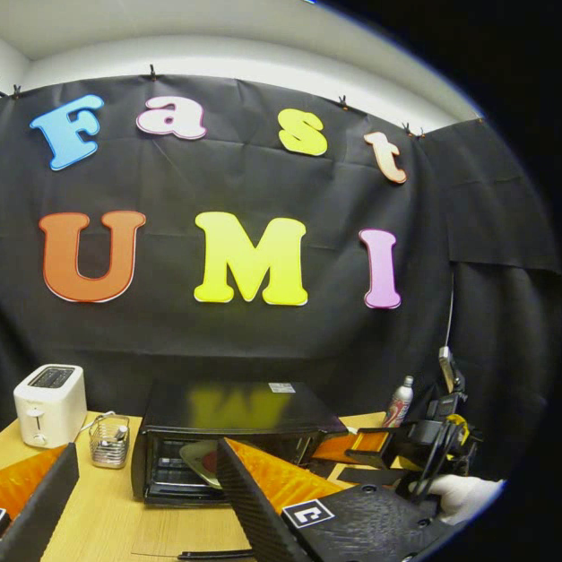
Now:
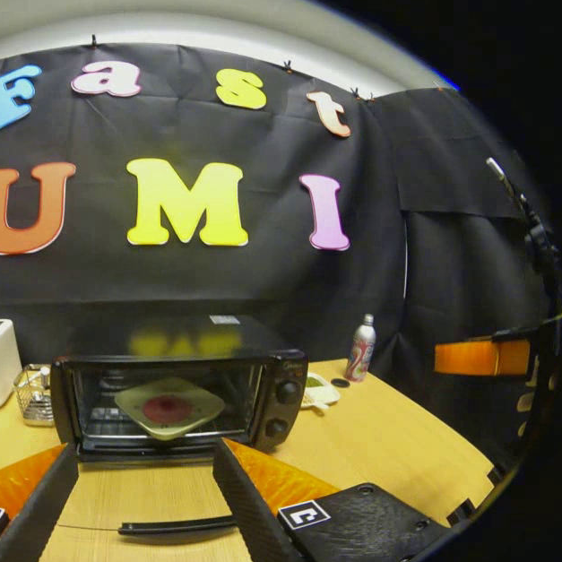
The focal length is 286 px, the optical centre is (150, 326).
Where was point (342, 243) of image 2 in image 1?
[394, 301]
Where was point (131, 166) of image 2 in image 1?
[199, 219]
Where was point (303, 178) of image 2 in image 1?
[362, 234]
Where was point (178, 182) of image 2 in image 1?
[245, 238]
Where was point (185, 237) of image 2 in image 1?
[248, 296]
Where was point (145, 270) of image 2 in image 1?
[208, 326]
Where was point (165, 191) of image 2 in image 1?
[232, 247]
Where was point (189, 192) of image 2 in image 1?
[255, 249]
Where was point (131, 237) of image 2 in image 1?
[198, 295]
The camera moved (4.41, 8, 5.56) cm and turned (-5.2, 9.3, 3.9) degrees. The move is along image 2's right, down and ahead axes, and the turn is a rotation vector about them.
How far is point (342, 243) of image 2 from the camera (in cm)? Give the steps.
Match in image 1: (394, 301)
Lens distortion: too large to triangulate
Depth by eye ≈ 71.0 cm
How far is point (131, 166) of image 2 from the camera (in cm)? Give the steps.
Match in image 1: (199, 219)
Lens distortion: too large to triangulate
Depth by eye ≈ 63.6 cm
